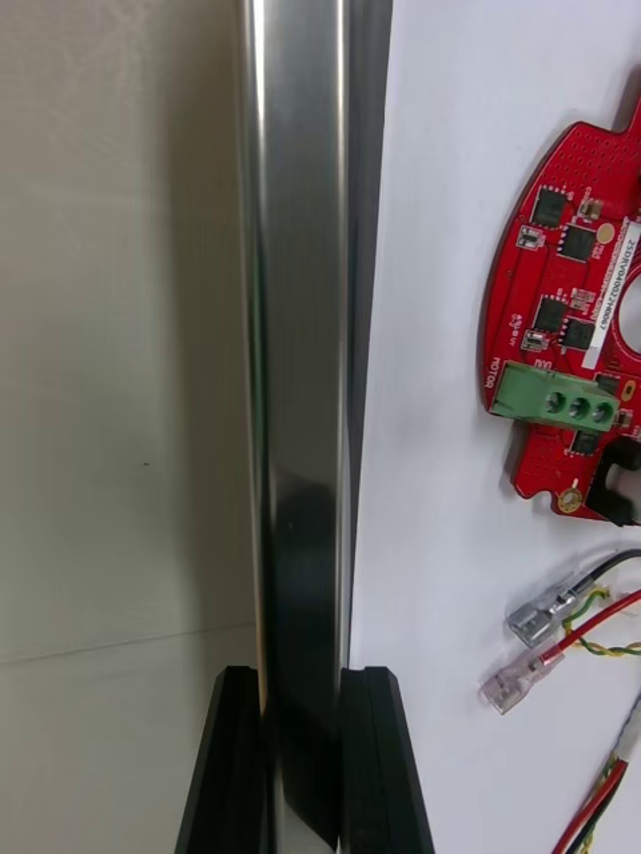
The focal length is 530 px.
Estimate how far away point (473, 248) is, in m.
0.127
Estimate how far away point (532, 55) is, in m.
0.116
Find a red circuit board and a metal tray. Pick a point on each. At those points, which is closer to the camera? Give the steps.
Red circuit board: pixel (561, 334), depth ≈ 12.7 cm
Metal tray: pixel (297, 334), depth ≈ 6.6 cm
Comparison: 6.6 < 12.7
Closer: metal tray
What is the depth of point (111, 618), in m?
0.119
